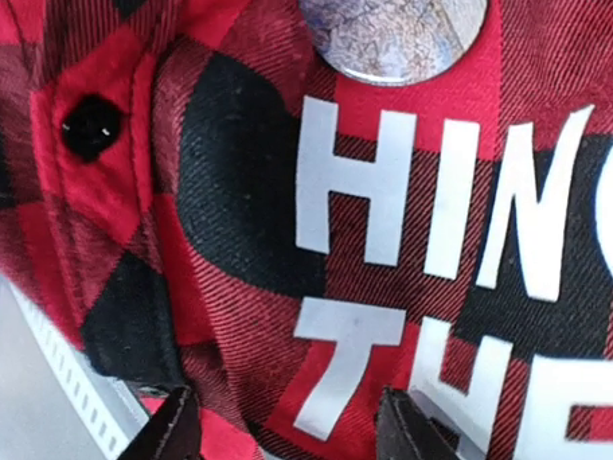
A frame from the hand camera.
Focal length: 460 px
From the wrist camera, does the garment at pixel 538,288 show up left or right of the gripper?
right

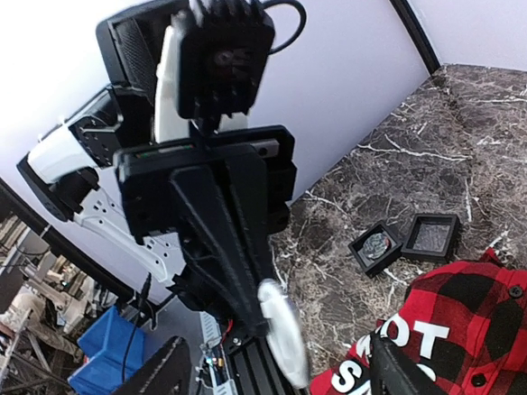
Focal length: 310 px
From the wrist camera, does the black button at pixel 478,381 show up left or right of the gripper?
right

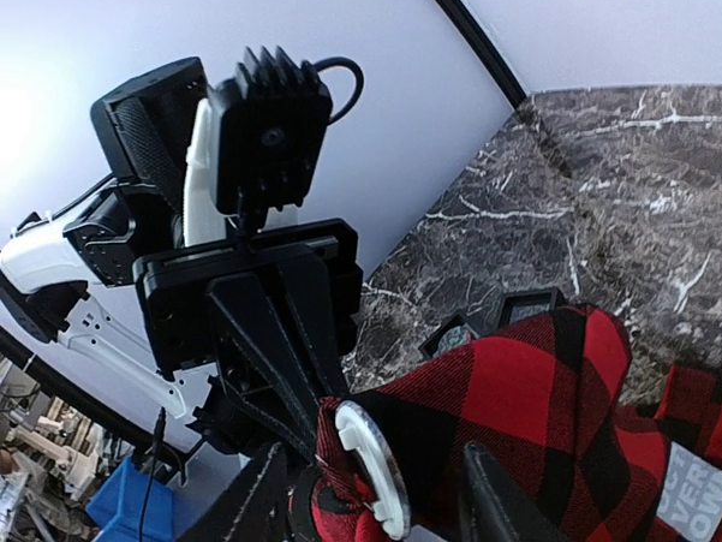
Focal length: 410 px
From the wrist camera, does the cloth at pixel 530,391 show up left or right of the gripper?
right

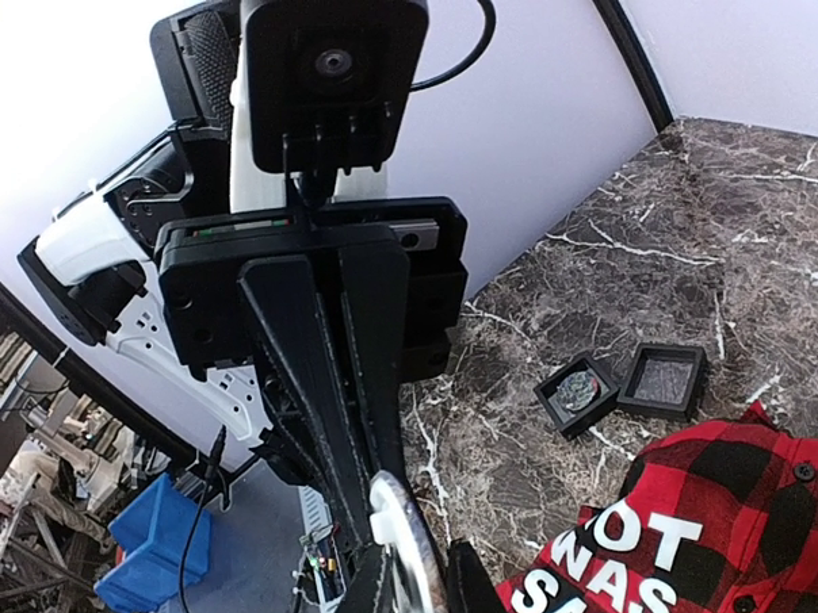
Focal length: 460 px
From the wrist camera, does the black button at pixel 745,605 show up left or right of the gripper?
right

